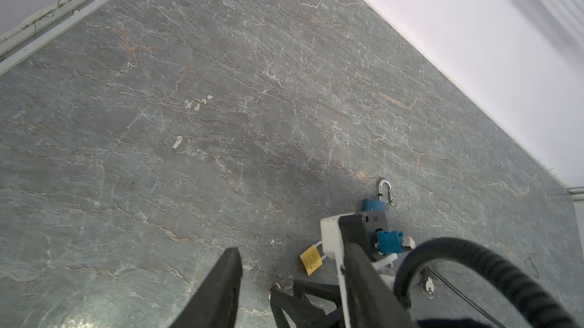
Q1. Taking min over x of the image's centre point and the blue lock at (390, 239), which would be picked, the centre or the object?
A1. the centre

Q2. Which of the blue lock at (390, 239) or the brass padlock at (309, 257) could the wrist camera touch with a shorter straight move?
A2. the blue lock

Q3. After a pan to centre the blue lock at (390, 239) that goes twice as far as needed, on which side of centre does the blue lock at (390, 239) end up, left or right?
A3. left

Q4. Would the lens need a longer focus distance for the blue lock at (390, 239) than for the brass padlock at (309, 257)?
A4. no

